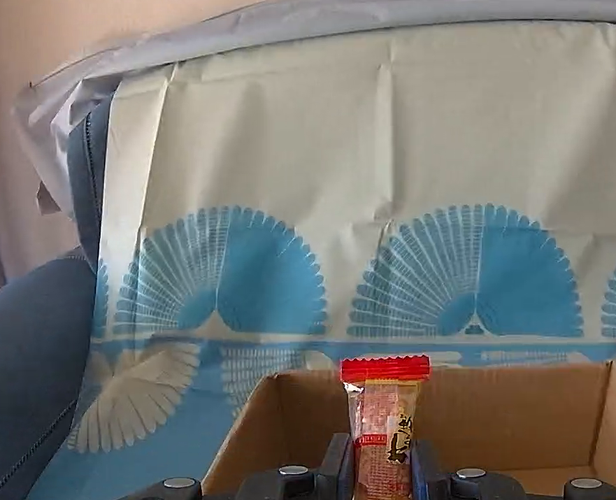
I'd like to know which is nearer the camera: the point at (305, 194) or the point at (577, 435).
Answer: the point at (577, 435)
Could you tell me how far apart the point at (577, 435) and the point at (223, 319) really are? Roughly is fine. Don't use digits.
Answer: thirty-nine centimetres
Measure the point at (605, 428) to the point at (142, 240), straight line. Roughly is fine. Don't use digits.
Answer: fifty-four centimetres
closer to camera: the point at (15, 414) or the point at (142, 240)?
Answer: the point at (15, 414)
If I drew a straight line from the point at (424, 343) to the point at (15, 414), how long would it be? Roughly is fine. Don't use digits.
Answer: forty-six centimetres
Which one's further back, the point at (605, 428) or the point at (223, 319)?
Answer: the point at (223, 319)
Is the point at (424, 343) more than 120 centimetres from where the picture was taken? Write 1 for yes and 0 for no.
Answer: 0
